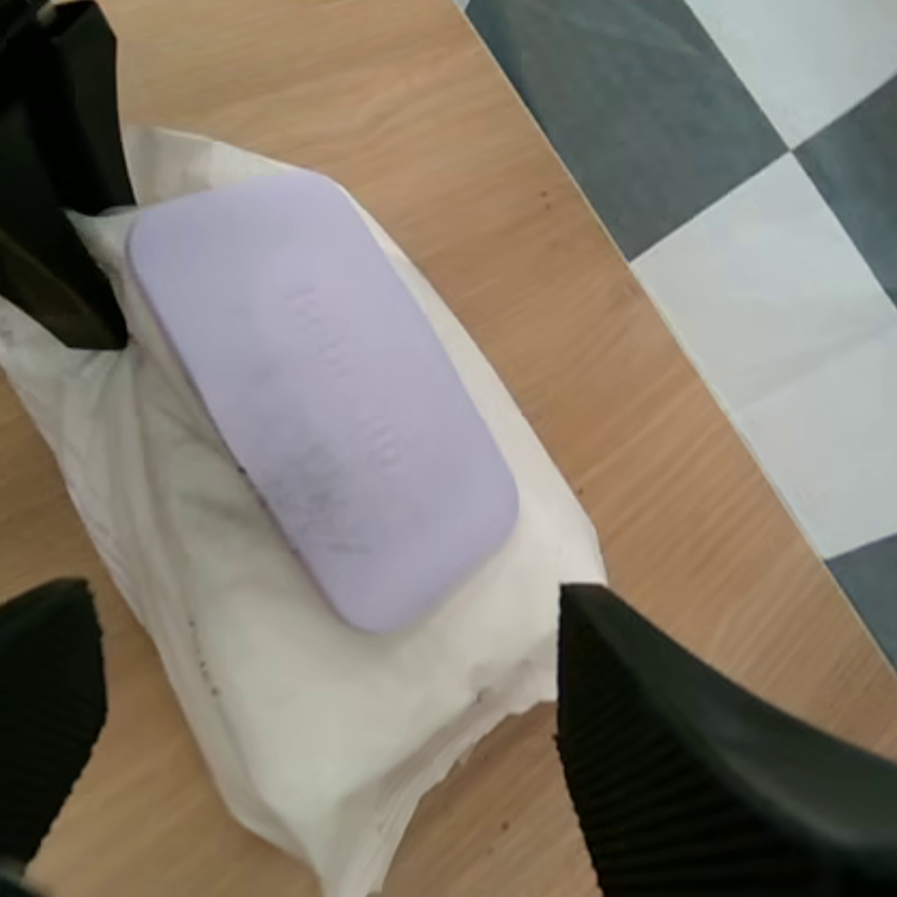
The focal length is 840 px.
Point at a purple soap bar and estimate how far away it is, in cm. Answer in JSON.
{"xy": [322, 406], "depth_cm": 20.2}
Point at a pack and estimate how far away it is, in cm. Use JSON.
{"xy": [378, 728], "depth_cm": 19.3}
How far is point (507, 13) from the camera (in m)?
0.378
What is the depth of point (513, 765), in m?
0.272
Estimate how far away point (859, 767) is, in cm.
6.8
